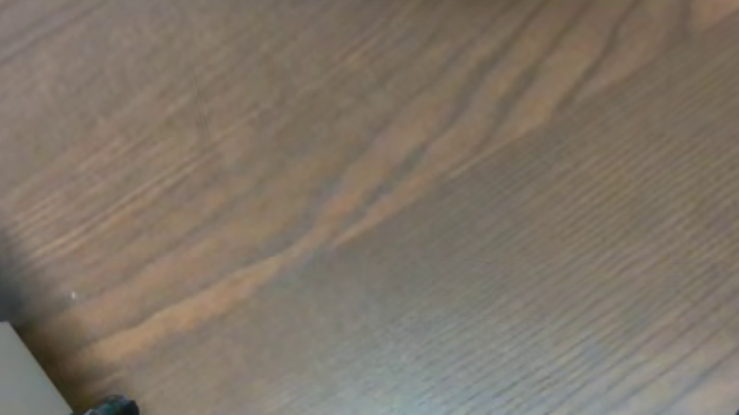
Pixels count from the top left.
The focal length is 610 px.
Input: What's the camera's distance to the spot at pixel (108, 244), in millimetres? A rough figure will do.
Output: The z-distance from the camera to the spot at pixel (108, 244) is 363 mm.
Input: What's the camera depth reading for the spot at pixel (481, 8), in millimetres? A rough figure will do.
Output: By my estimate, the spot at pixel (481, 8) is 325 mm from the camera.
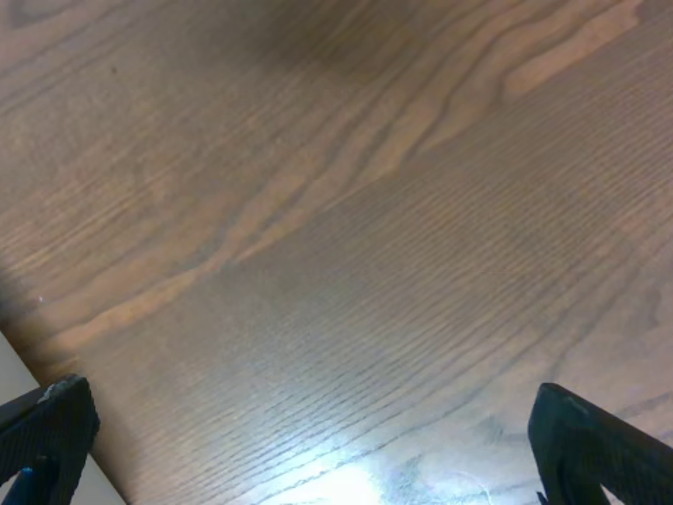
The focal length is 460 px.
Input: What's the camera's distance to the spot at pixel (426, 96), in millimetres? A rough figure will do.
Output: The z-distance from the camera to the spot at pixel (426, 96) is 324 mm.
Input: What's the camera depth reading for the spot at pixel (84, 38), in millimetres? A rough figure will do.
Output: By my estimate, the spot at pixel (84, 38) is 335 mm from the camera.
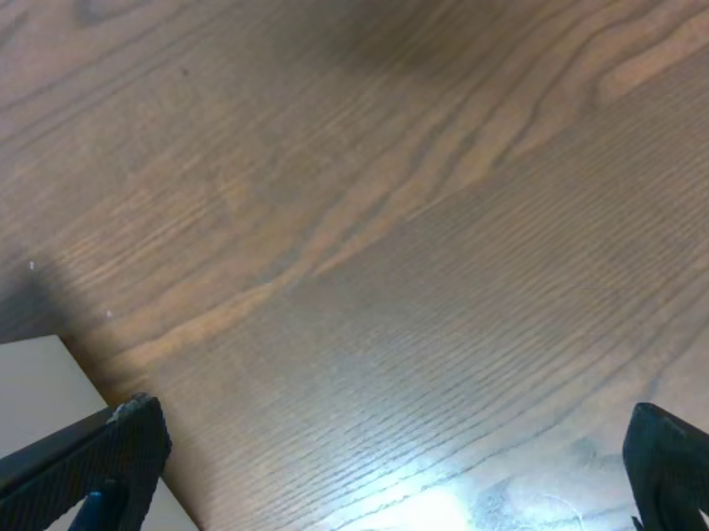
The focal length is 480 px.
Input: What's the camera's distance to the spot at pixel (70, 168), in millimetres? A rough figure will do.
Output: The z-distance from the camera to the spot at pixel (70, 168) is 369 mm.
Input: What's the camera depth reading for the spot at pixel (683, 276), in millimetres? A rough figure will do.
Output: By my estimate, the spot at pixel (683, 276) is 292 mm from the camera.
